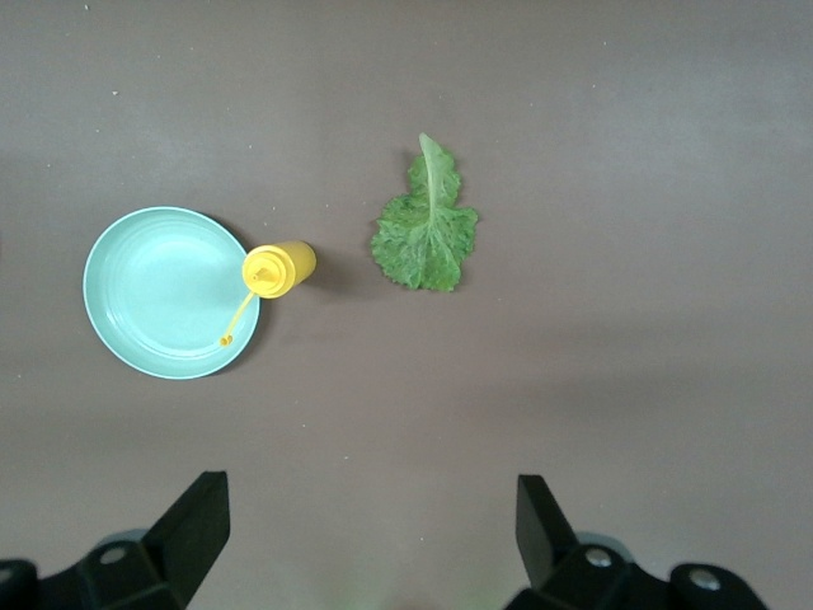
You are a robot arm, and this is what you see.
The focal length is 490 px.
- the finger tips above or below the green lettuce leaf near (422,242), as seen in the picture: below
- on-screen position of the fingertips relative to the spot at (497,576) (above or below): above
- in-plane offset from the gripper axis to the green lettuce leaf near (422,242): 0.03 m right, 0.09 m up
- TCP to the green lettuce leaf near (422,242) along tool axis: 0.41 m
